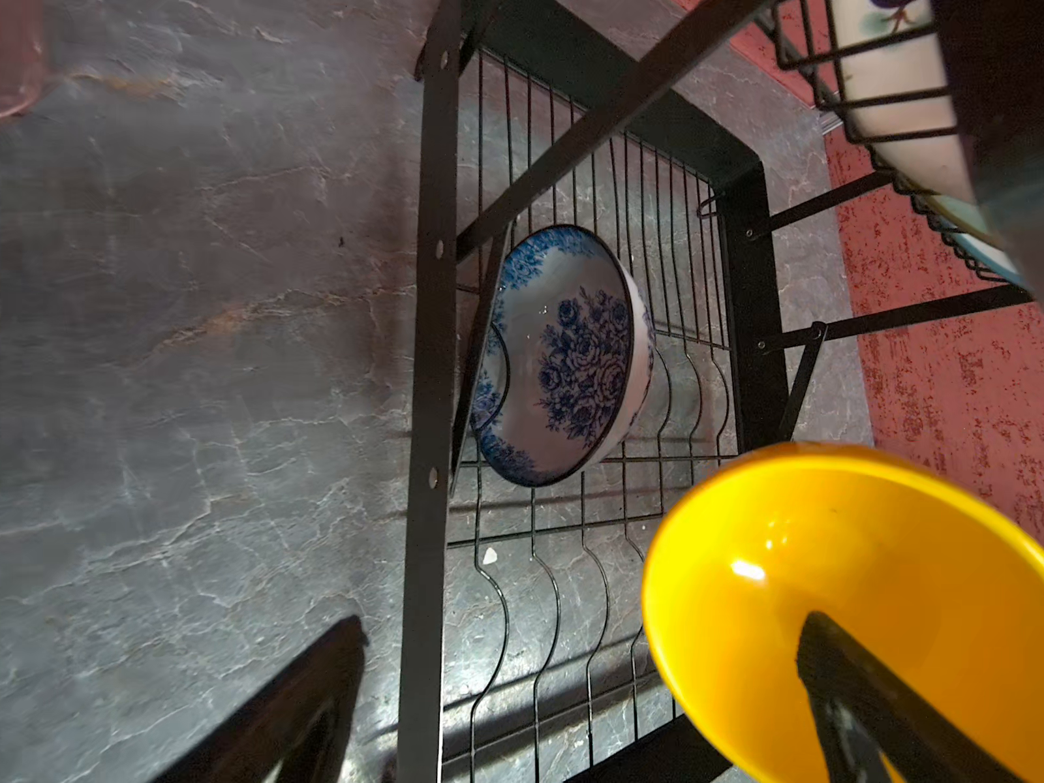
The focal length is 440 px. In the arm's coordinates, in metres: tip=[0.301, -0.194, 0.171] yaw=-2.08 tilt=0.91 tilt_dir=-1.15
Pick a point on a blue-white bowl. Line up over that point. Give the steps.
Blue-white bowl: pixel (570, 344)
Going straight down, the gripper lands at: (378, 560)
Error right in the image ~ 0.074 m
Error up in the image ~ 0.103 m
Image right, in the arm's axes = (cos(yaw), sin(yaw)) = (cos(-2.08), sin(-2.08)) = (-0.487, -0.873)
Image up, in the arm's axes = (-sin(yaw), cos(yaw)) = (0.873, -0.487)
Move = error right * image right + error up * image up = 0.074 * (-0.487, -0.873) + 0.103 * (0.873, -0.487) = (0.054, -0.115) m
New position = tip + move = (0.301, -0.194) + (0.054, -0.115) = (0.355, -0.309) m
Distance to move = sqrt(0.054**2 + (-0.115)**2) = 0.127 m
Lined up before moving (within 0.02 m)? 0.127 >= 0.02, so no
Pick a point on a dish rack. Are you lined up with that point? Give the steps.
Dish rack: pixel (509, 96)
Going straight down, the gripper lands at: (378, 560)
Error right in the image ~ 0.057 m
Error up in the image ~ 0.279 m
Image right, in the arm's axes = (cos(yaw), sin(yaw)) = (cos(-2.08), sin(-2.08)) = (-0.487, -0.873)
Image up, in the arm's axes = (-sin(yaw), cos(yaw)) = (0.873, -0.487)
Move = error right * image right + error up * image up = 0.057 * (-0.487, -0.873) + 0.279 * (0.873, -0.487) = (0.216, -0.186) m
New position = tip + move = (0.301, -0.194) + (0.216, -0.186) = (0.517, -0.380) m
Distance to move = sqrt(0.216**2 + (-0.186)**2) = 0.285 m
Lined up (within 0.02 m)? 0.285 >= 0.02, so no
